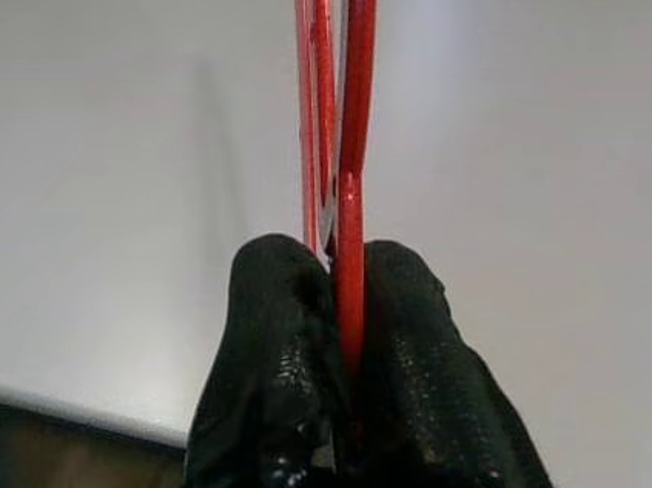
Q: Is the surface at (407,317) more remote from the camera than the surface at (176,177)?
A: nope
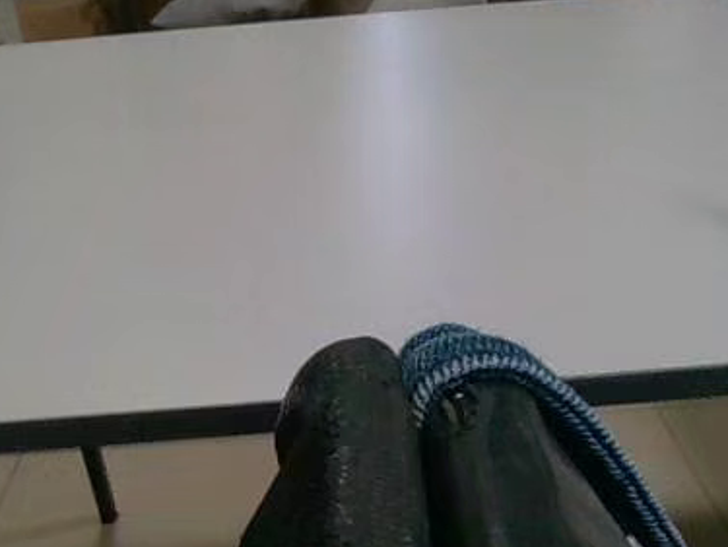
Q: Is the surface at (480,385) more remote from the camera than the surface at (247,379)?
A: nope
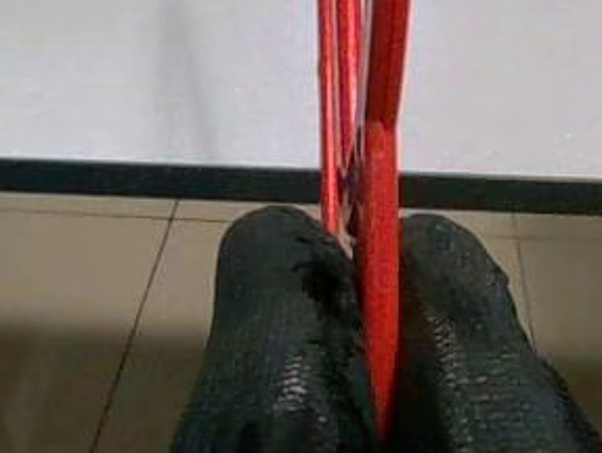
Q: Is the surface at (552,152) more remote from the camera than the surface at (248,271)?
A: yep
